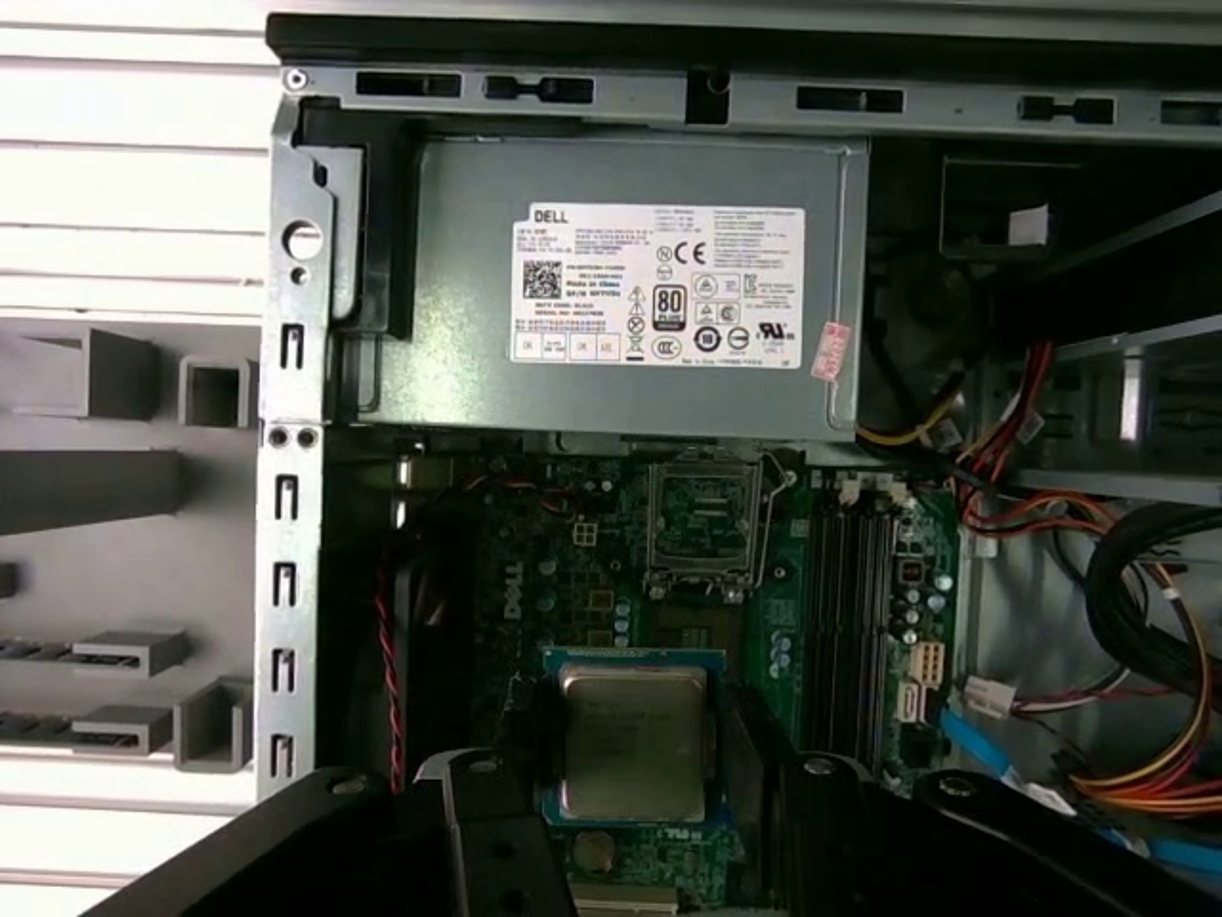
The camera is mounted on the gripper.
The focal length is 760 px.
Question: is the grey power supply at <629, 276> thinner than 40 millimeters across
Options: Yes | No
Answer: No

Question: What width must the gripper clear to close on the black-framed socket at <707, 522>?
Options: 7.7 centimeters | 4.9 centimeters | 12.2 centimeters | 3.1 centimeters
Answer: 4.9 centimeters

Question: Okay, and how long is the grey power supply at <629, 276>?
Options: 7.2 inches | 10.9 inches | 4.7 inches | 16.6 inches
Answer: 4.7 inches

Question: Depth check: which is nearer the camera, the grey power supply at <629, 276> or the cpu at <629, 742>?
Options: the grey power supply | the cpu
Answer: the cpu

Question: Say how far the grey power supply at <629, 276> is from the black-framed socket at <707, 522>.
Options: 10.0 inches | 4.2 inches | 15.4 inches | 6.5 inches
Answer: 6.5 inches

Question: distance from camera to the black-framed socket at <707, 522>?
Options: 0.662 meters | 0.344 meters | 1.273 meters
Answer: 0.344 meters

